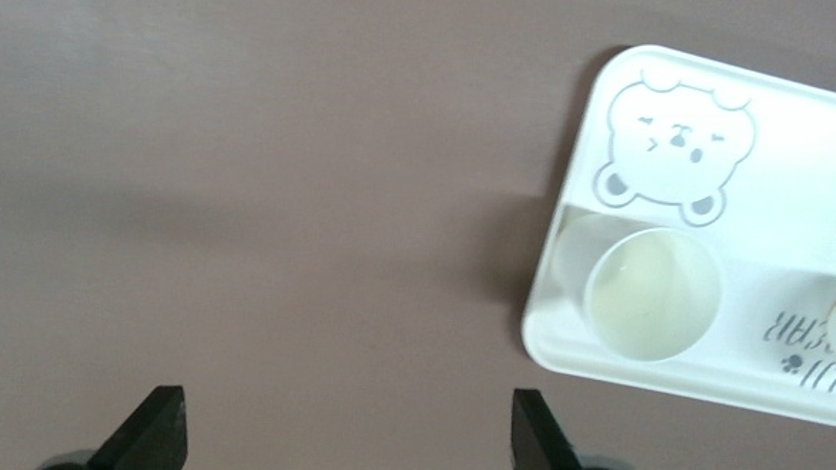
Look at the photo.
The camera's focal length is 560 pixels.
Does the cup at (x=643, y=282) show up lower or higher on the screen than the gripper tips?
In the photo, the cup at (x=643, y=282) appears higher than the gripper tips.

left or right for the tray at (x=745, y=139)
Right!

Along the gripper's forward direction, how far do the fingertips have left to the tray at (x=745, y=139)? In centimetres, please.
About 20.5 centimetres along the axis.

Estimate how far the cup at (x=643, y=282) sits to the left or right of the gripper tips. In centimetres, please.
Should be 18.6 centimetres right.

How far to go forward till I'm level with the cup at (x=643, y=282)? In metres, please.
Approximately 0.210 metres.

